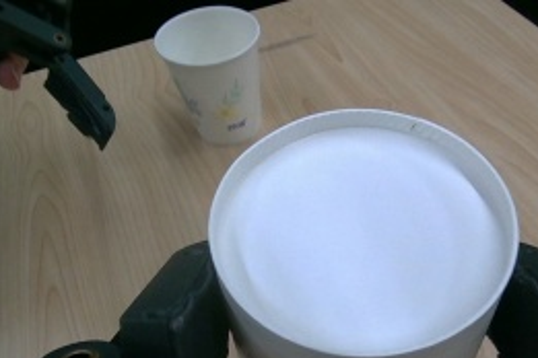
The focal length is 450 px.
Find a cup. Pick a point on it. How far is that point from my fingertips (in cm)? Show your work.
Where the fingertips would meet: at (356, 272), depth ≈ 11.2 cm
Cup: at (207, 38), depth ≈ 33.7 cm
Forward = object depth - fingertip depth = 33.7 - 11.2 = 22.5 cm
Right of the fingertips ≈ -9.4 cm
Down from the fingertips ≈ -16.4 cm
Distance = √(forward² + right² + down²) = √(22.5² + (-9.4)² + (-16.4)²) = 29.4 cm
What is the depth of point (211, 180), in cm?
33.9
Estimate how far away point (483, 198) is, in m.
0.087
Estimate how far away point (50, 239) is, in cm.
31.3
